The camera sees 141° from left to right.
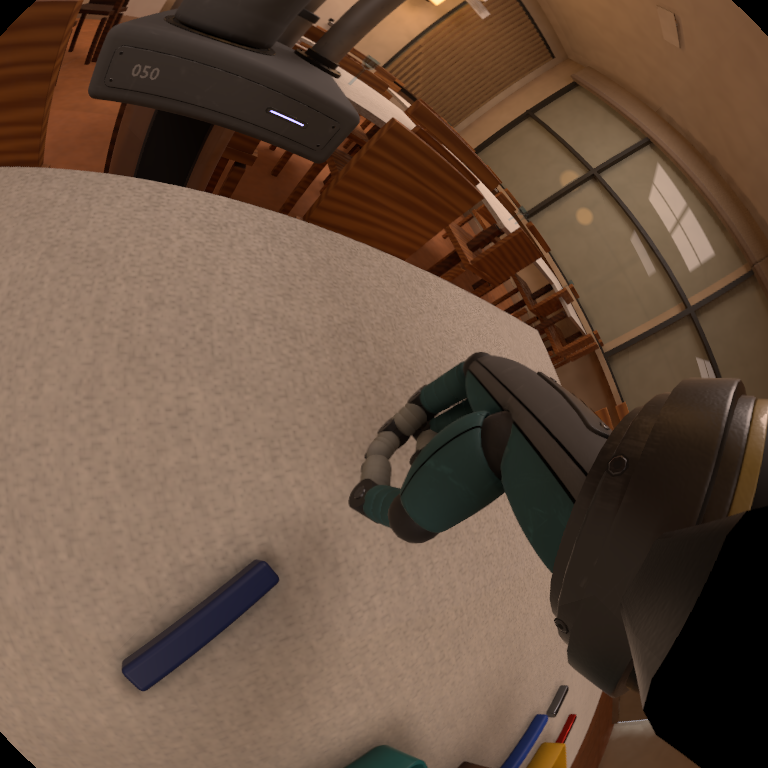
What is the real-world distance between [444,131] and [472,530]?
778 mm

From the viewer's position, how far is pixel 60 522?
0.231 ft

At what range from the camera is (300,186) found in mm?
1253

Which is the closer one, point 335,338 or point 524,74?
point 335,338

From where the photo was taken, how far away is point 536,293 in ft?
8.834

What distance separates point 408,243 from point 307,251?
77.0 centimetres

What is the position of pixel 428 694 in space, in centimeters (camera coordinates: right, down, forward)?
(3.2, 22.4, 14.4)

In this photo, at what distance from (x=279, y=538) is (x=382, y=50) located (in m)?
5.917

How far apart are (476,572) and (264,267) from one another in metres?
0.306

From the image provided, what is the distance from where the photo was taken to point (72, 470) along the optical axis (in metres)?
0.084

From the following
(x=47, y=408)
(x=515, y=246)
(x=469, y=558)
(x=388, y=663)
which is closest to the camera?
(x=47, y=408)

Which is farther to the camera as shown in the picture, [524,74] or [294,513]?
[524,74]

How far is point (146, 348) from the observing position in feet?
0.427

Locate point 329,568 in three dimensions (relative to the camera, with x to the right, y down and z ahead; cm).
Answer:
(-3.1, 10.4, 15.3)

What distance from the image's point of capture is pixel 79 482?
84 millimetres

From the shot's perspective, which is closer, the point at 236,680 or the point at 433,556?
the point at 236,680

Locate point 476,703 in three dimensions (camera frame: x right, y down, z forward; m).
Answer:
(0.081, 0.279, 0.161)

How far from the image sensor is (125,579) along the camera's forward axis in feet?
0.268

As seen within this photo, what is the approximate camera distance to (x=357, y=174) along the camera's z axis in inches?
24.70

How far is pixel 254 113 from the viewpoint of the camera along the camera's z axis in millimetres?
204

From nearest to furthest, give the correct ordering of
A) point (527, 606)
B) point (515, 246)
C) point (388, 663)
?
point (388, 663), point (527, 606), point (515, 246)

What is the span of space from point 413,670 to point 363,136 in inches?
87.61

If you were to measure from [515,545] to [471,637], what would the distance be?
0.125 meters
